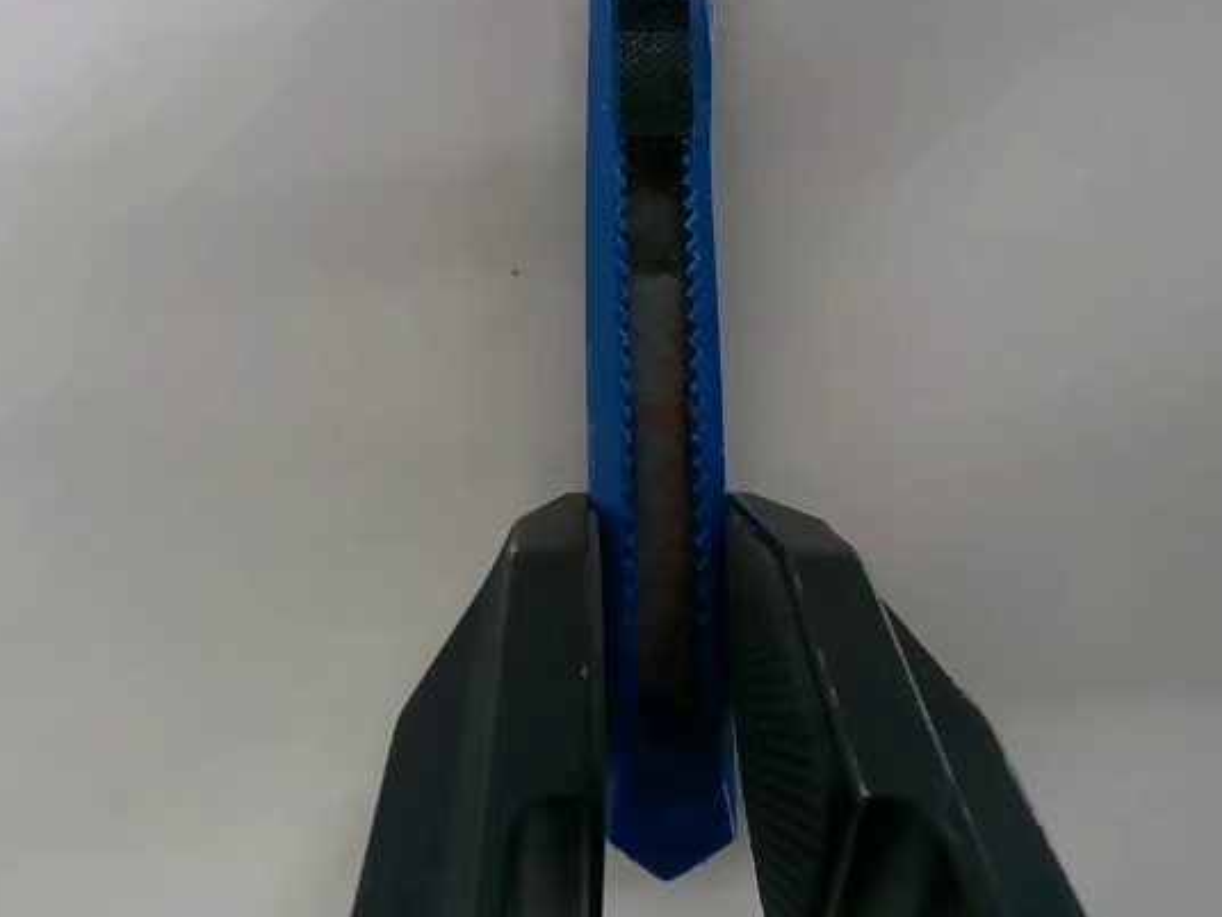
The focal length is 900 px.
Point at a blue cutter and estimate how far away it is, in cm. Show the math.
Location: (653, 370)
Endpoints: (585, 397), (722, 392)
Size in the image = sqrt((722 - 585)^2 + (397 - 392)^2) = 137 px
Real size ≈ 1.4 cm
Distance = focal length * real size / size in the image = 900 * 1.4 / 137 = 9.2 cm
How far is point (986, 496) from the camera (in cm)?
10.3
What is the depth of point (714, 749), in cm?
9.0
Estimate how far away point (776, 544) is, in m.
0.078
